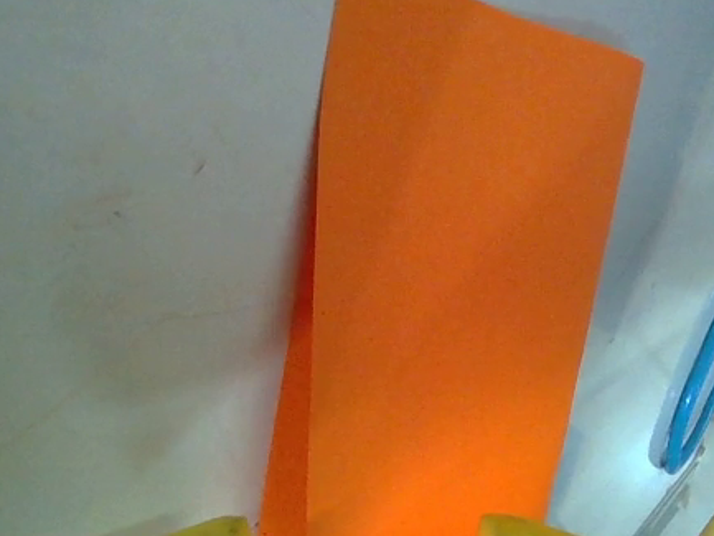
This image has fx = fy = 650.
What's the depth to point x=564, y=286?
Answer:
As far as I can tell, point x=564, y=286 is 166 millimeters from the camera.
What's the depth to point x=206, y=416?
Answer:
As far as I can tell, point x=206, y=416 is 91 millimeters from the camera.
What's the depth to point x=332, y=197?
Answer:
As far as I can tell, point x=332, y=197 is 94 millimeters from the camera.
